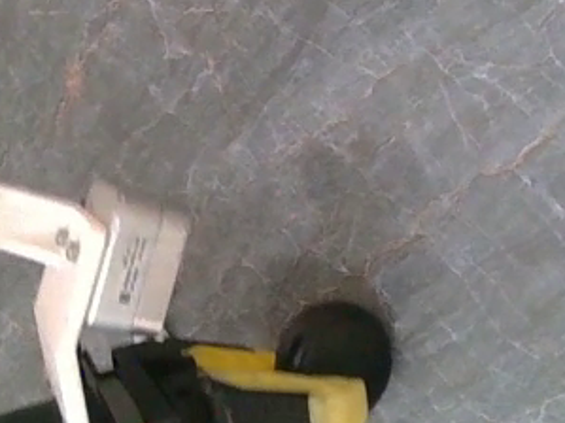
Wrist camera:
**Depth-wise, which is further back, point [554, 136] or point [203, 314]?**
Point [203, 314].

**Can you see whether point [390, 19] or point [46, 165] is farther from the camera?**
Point [46, 165].

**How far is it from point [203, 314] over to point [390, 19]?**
Around 6.3 inches.

